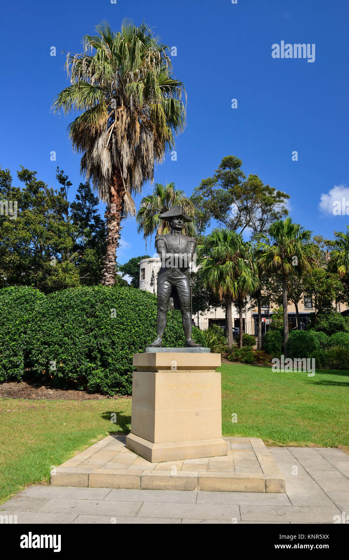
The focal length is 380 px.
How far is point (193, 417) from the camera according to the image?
214 inches

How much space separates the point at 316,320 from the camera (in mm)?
26250

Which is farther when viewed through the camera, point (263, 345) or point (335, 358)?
point (263, 345)

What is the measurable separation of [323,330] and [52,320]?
1985 cm

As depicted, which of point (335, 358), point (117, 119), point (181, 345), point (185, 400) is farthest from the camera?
point (335, 358)

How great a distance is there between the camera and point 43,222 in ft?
51.7

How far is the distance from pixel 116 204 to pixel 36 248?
14.0 feet

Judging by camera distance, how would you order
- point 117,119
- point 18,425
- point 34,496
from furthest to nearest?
point 117,119, point 18,425, point 34,496

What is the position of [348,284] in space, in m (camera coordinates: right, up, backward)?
(10.84, -0.29, -23.70)

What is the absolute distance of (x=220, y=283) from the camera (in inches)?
867

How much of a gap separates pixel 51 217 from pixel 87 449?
40.4ft

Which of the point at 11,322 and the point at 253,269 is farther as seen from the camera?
the point at 253,269

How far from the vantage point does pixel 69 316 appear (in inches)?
422

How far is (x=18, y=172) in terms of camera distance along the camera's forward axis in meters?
16.4

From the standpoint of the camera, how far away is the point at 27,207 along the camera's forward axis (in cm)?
1634

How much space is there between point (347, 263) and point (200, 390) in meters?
19.1

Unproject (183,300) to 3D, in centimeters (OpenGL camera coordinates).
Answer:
(15, -34, -617)

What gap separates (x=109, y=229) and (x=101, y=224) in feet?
16.9

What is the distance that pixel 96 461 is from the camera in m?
5.05

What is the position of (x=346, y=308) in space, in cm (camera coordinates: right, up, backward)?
(2010, -328, -4447)

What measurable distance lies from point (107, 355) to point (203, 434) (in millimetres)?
5471

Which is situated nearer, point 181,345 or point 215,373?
point 215,373

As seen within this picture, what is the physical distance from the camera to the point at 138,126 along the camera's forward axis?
44.5ft
